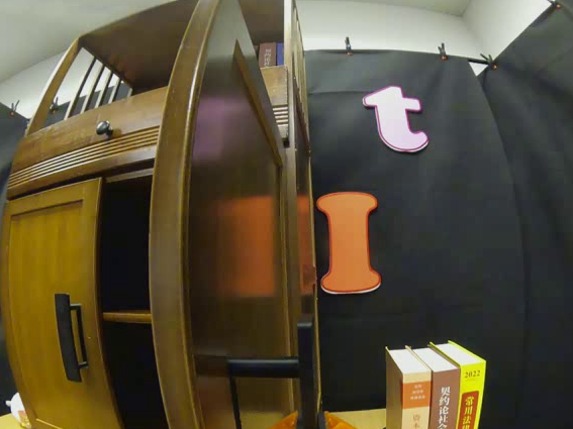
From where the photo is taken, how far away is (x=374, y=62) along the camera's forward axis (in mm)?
1019

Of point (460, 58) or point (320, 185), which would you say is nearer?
point (320, 185)

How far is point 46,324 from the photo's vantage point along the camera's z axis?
1.256ft

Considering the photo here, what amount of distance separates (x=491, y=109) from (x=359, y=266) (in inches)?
32.20

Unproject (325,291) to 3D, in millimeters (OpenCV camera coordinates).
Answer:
(101, 221, 797)

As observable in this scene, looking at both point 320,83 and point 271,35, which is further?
point 320,83

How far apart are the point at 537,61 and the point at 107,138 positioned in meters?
1.19

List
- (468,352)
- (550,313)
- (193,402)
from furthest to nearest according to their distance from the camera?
1. (550,313)
2. (468,352)
3. (193,402)

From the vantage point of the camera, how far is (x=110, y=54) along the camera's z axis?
0.73m

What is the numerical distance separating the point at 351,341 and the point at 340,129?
68.4cm

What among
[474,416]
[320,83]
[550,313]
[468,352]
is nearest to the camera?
[474,416]

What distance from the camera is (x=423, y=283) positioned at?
30.67 inches

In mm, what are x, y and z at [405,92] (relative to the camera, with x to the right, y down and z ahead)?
(384, -480, 963)

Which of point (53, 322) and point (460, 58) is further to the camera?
point (460, 58)

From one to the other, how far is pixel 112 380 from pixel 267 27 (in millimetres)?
909

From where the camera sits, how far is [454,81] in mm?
961

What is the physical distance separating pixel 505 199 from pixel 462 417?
0.75m

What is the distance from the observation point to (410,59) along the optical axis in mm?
1018

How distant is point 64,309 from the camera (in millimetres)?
340

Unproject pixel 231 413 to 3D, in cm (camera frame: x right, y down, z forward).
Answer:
(-2.7, 10.0, 11.8)

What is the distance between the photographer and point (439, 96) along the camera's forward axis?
0.94 m

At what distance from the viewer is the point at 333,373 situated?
0.74m

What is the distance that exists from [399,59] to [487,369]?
3.962 ft
